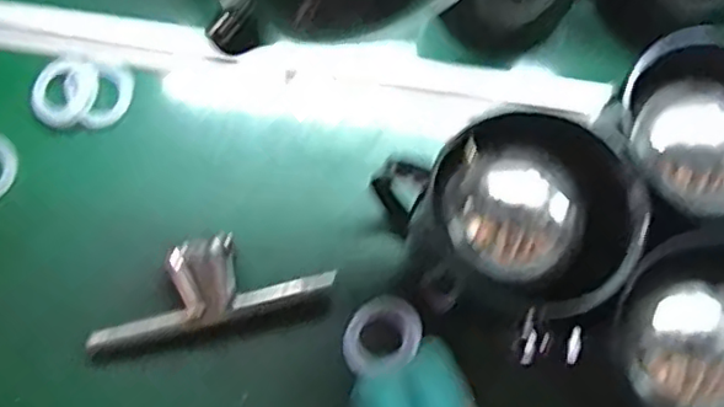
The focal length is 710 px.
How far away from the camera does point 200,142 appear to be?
631 millimetres

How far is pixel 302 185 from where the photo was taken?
0.637 m

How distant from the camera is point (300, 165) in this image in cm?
64.0

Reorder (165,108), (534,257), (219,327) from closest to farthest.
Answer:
(534,257) → (219,327) → (165,108)

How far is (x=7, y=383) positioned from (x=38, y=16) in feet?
1.084

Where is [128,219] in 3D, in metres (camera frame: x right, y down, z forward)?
(-0.212, 0.014, 0.620)

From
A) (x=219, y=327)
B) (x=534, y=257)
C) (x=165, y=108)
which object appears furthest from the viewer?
(x=165, y=108)

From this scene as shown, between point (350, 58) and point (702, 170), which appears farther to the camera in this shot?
point (350, 58)

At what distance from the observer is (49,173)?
0.603 m

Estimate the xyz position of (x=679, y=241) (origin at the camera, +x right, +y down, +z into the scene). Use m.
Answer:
(0.184, 0.023, 0.440)

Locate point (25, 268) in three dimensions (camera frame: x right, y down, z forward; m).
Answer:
(-0.300, 0.058, 0.598)

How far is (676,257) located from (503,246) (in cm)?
9.8

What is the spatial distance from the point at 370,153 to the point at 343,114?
0.141 feet

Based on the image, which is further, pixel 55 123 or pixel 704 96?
pixel 55 123

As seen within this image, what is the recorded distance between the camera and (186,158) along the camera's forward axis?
63.0 cm

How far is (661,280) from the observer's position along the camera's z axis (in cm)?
45.0

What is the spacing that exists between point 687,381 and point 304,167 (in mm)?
340

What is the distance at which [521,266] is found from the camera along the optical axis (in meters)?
0.466

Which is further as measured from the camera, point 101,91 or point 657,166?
point 101,91

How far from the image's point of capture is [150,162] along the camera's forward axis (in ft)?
2.050

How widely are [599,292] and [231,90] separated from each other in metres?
0.358

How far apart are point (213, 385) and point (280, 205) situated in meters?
0.169

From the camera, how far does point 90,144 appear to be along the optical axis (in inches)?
24.05
